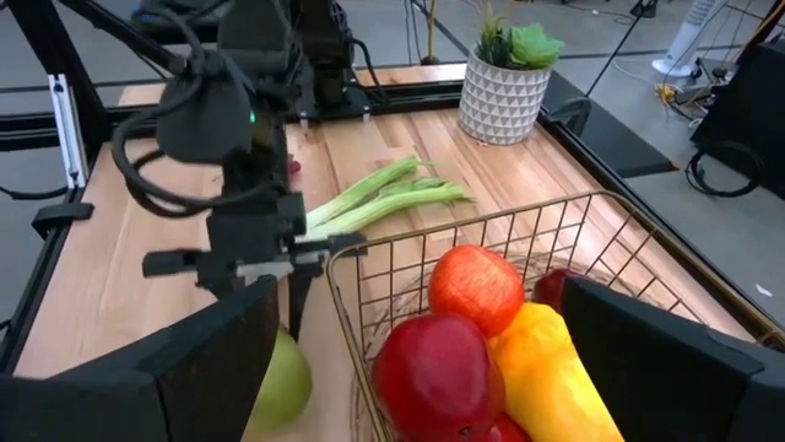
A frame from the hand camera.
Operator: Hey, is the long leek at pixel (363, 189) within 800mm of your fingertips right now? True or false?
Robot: True
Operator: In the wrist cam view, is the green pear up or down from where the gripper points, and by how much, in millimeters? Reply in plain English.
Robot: Should be 158mm down.
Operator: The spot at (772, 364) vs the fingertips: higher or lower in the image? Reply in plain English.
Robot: The spot at (772, 364) is lower in the image.
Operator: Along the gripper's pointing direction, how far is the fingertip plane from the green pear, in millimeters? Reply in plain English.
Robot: 137mm ahead.
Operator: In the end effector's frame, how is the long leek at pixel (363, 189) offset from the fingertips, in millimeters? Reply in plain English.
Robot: In the end effector's own frame, reaching the long leek at pixel (363, 189) takes a move of 44mm to the left, 82mm down and 395mm forward.
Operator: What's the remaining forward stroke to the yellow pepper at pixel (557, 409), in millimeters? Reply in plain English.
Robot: Approx. 88mm.
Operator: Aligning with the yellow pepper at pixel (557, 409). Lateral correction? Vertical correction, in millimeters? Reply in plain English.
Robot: The move is 91mm to the right and 132mm down.
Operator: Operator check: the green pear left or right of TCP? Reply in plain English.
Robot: It's left for the green pear.
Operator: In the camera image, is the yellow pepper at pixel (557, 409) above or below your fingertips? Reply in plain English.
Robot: In the camera image, the yellow pepper at pixel (557, 409) is below the fingertips.
